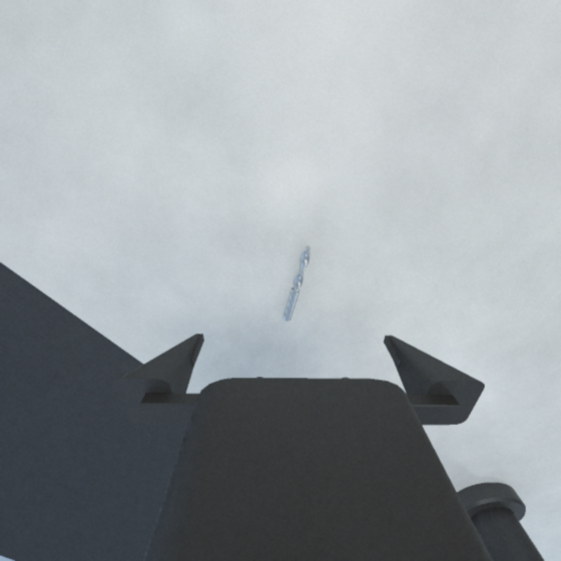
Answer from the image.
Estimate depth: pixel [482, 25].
Looks like 0.145 m.
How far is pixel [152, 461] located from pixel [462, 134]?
Roughly 2.457 m.
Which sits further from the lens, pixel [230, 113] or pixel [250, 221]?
I think pixel [250, 221].
